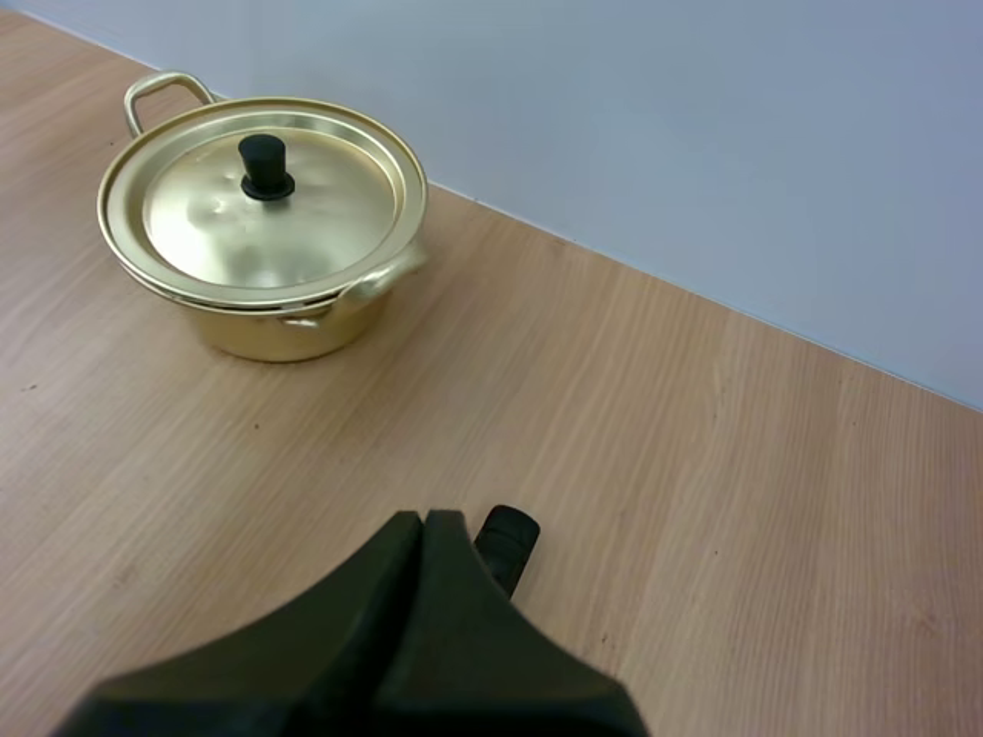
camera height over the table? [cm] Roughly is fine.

30 centimeters

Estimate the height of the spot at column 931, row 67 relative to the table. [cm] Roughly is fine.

18 centimeters

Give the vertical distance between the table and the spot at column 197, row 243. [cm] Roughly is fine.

7 centimeters

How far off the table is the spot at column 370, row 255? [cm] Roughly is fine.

8 centimeters

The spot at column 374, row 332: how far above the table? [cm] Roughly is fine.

0 centimeters

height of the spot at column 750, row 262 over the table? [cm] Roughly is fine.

4 centimeters

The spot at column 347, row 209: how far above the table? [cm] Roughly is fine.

7 centimeters

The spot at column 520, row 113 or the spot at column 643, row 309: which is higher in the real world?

the spot at column 520, row 113

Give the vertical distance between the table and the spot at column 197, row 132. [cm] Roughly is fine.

8 centimeters

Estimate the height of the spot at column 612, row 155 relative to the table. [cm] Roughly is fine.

8 centimeters

